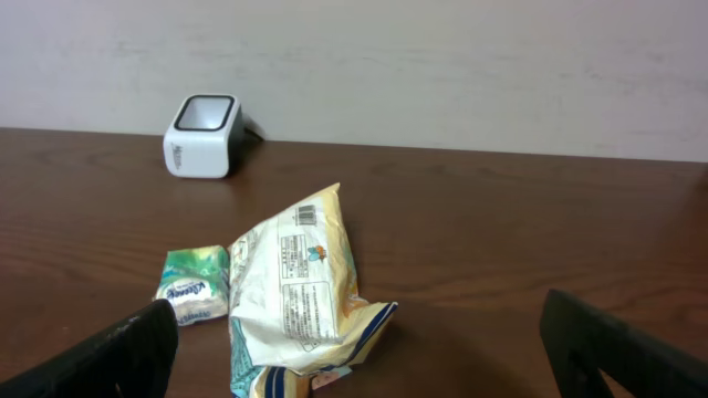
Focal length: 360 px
Q1. Please work out how wide the small blue-green packet at column 193, row 287 is. Roughly is fine. Say it as you would aloud.
A1. Two inches.

